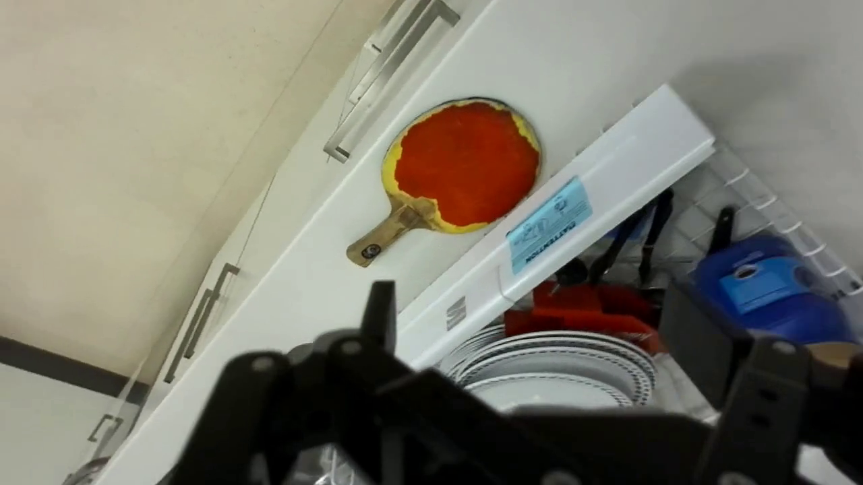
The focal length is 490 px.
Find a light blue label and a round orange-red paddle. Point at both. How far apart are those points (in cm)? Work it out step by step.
Light blue label: pixel (549, 225), depth: about 49.6 cm
Round orange-red paddle: pixel (469, 165), depth: about 51.8 cm
Offset in the image plane: about 10.1 cm
Depth offset = 51.8 - 49.6 = 2.2 cm
Total distance = sqrt(offset in the image plane^2 + depth offset^2) = sqrt(10.1^2 + 2.2^2) = 10.3 cm
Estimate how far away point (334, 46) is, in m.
1.327
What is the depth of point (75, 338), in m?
2.177
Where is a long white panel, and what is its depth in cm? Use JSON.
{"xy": [636, 148], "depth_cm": 44.3}
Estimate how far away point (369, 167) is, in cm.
51.4
